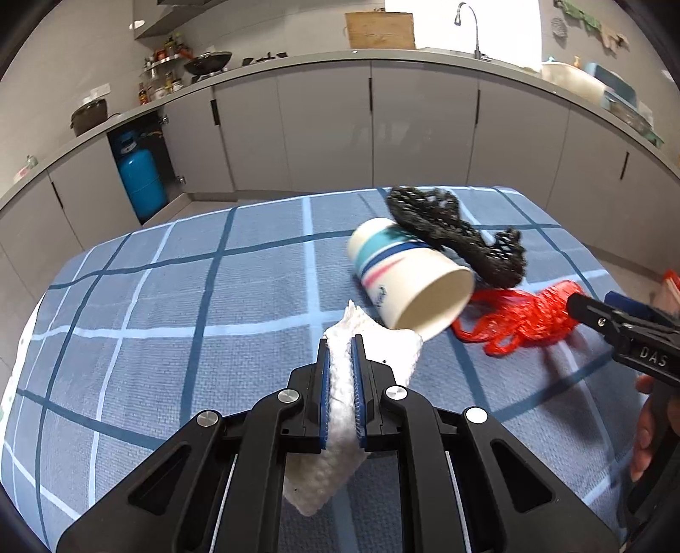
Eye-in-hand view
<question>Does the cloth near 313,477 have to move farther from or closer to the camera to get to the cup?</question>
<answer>farther</answer>
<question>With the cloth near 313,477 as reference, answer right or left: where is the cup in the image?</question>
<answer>right</answer>
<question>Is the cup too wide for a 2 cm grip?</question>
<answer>yes</answer>
